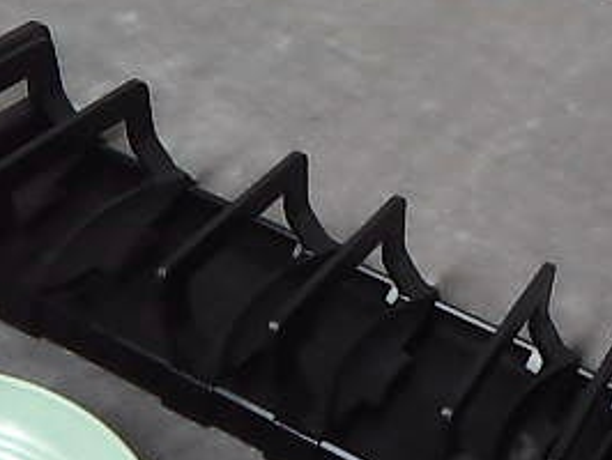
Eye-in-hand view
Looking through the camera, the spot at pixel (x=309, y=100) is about 66.2 cm away.
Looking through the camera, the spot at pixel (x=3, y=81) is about 54.3 cm away.
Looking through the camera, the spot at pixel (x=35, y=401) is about 43.7 cm away.
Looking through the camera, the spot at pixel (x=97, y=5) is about 73.0 cm away.
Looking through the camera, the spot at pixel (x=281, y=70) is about 68.5 cm away.
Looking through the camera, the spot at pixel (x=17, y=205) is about 53.2 cm away.
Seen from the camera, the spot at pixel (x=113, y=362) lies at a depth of 48.4 cm.
